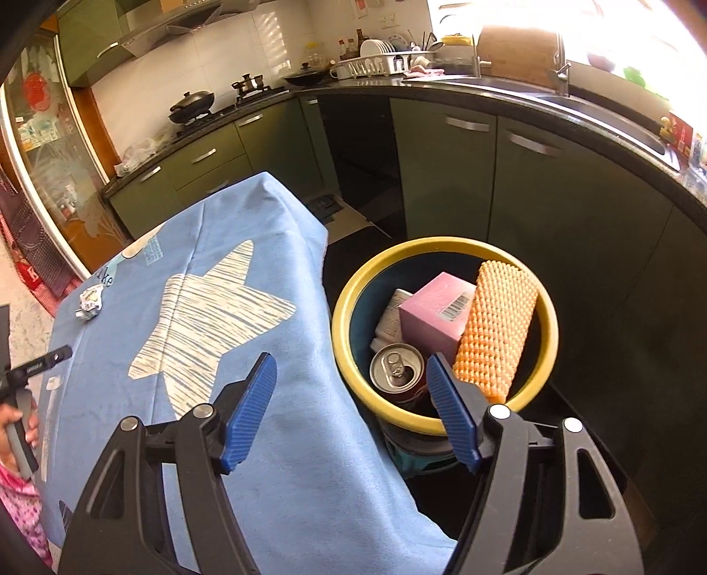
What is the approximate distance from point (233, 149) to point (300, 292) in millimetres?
1455

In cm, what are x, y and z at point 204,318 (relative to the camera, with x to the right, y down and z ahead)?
(-15.1, 3.0, 25.2)

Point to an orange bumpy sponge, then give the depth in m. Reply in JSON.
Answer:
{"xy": [495, 327], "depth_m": 0.206}

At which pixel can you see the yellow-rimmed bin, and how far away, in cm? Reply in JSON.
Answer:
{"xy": [444, 248], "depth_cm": 32.4}

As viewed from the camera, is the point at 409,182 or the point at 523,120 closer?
the point at 523,120

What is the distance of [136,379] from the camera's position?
0.701ft

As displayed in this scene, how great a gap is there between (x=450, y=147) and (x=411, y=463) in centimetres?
79.5

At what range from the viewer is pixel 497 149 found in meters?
0.481

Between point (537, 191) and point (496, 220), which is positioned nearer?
point (537, 191)

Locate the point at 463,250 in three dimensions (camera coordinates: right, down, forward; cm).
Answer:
(14.0, -4.9, 31.5)

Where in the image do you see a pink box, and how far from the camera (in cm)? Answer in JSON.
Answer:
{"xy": [435, 312], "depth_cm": 25.6}

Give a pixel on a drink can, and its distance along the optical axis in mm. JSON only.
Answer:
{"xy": [396, 365], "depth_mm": 262}

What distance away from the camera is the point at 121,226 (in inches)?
45.99

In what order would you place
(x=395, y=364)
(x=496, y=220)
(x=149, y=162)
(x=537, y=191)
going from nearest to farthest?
(x=395, y=364) → (x=537, y=191) → (x=496, y=220) → (x=149, y=162)

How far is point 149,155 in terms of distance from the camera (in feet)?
4.061

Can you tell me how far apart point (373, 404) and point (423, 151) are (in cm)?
74.5

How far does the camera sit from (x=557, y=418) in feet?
2.012

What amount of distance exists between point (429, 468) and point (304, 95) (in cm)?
168.1

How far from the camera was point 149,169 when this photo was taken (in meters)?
1.094

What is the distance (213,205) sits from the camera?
1.300 ft

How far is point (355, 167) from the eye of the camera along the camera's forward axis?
119.6cm
